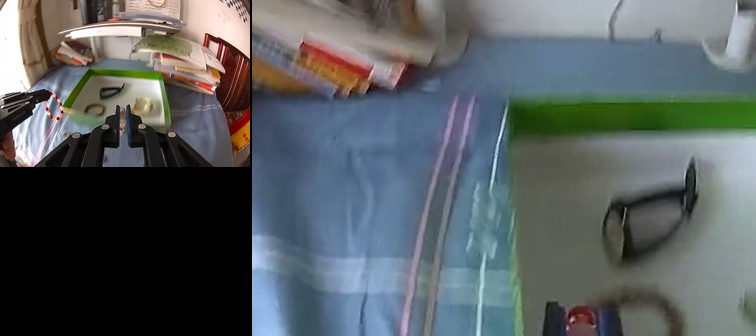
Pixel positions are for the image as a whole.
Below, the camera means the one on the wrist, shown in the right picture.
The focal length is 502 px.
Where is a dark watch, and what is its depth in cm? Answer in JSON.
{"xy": [650, 213], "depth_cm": 35.2}
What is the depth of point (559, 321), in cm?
11.5
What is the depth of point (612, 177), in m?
0.380
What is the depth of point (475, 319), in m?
0.292
